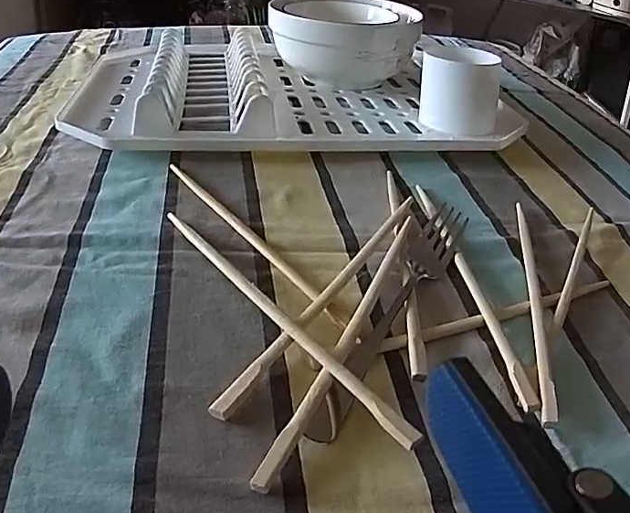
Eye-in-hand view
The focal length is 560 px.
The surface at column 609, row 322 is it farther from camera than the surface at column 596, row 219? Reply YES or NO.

NO

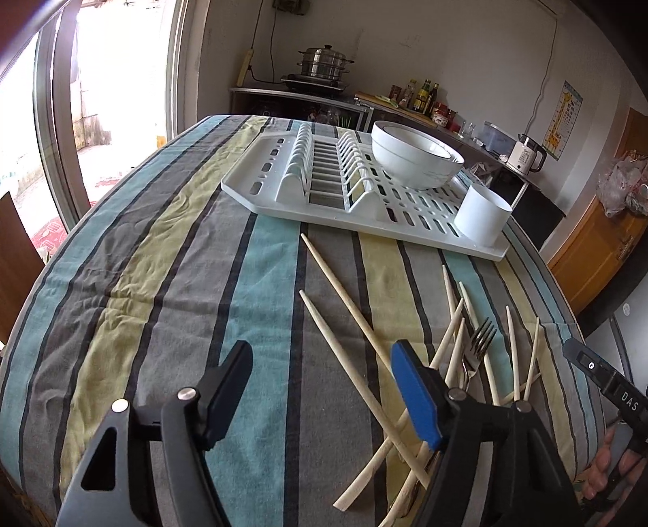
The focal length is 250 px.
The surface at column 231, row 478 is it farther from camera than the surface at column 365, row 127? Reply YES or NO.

NO

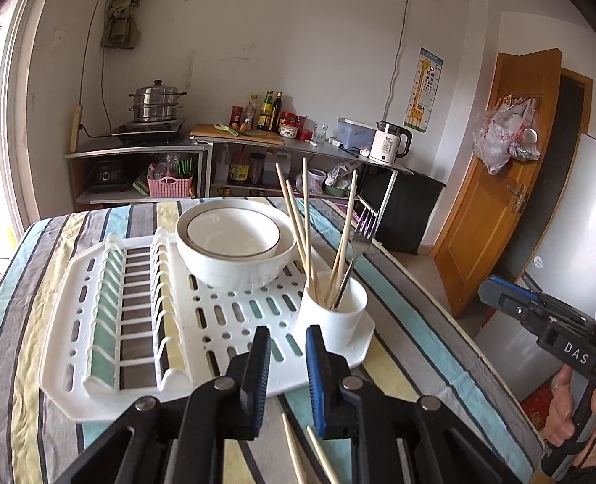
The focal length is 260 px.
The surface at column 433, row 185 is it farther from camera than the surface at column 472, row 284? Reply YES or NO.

YES

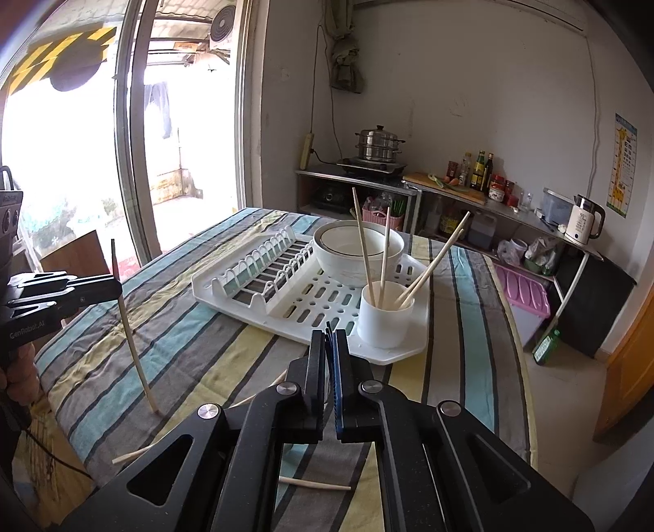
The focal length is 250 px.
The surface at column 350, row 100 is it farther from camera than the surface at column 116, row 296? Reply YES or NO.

YES

